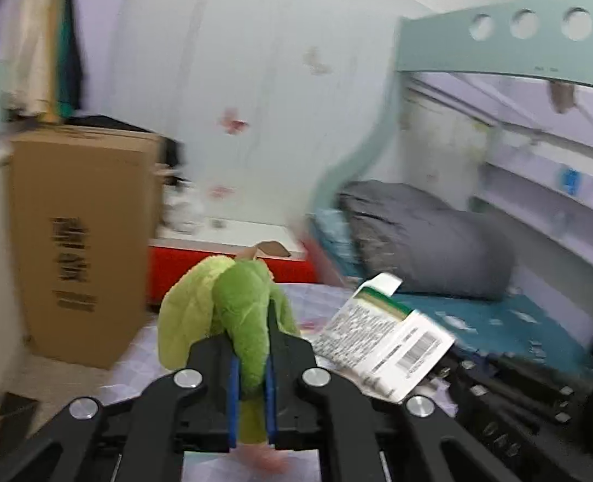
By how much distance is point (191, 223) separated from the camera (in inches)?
55.72

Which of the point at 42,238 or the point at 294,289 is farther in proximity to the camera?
the point at 42,238

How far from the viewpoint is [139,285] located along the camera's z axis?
964mm

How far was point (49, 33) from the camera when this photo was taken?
73.1 centimetres

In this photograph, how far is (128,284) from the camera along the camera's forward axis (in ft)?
3.122

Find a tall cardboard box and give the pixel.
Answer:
(80, 244)

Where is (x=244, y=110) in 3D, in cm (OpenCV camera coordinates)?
(-23.5, -61.3, 149.4)

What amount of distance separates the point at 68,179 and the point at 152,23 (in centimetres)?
93.0

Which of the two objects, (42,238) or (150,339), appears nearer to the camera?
(150,339)

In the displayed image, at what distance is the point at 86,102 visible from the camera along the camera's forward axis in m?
1.191

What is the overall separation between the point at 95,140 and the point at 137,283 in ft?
1.495

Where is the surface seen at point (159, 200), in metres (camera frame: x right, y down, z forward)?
(-0.553, -0.164, 1.283)

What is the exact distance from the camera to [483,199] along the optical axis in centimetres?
201.1

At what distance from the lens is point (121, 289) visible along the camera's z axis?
0.949m

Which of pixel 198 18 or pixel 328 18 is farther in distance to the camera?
pixel 328 18

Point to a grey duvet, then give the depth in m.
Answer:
[425,239], 1.295 m

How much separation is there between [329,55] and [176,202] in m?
1.027

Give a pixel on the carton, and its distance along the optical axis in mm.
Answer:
[387, 343], 168 mm

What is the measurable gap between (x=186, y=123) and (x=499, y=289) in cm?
168.5

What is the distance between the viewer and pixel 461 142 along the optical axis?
6.168 ft
